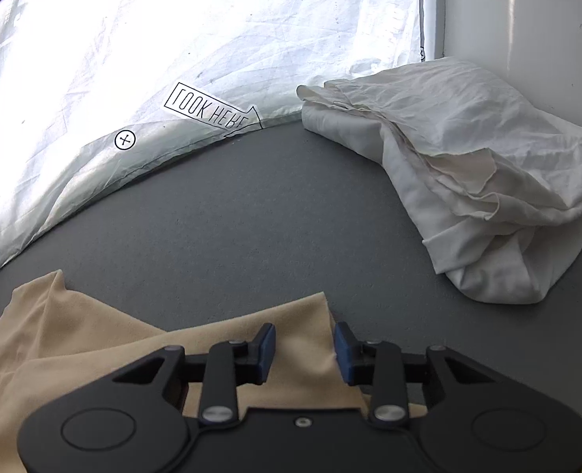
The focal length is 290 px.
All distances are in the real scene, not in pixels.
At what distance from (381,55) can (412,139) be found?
0.280 metres

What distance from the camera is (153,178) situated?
13.14 inches

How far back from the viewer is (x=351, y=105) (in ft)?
0.937

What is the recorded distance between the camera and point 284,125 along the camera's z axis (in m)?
0.379

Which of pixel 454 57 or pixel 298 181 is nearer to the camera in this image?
pixel 298 181

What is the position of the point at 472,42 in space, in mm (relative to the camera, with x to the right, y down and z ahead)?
(294, -334, 342)

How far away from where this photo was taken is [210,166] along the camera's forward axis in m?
0.326

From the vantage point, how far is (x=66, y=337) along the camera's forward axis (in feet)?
0.568

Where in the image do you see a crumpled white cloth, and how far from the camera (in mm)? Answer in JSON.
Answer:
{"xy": [477, 172], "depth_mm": 142}

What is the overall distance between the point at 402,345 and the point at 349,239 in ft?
0.298

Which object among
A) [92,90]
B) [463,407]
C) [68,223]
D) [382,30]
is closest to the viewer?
[463,407]

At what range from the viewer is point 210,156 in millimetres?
345

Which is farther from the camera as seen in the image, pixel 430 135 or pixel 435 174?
pixel 430 135

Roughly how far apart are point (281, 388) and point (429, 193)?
0.498ft

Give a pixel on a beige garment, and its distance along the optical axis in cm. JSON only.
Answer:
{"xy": [83, 329], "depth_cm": 17.9}

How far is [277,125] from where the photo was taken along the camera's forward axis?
1.250 ft

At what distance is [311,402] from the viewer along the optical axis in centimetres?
12.4

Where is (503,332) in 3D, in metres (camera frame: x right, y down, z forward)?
(0.133, 0.058, 0.142)

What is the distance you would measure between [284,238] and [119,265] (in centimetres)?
15.3
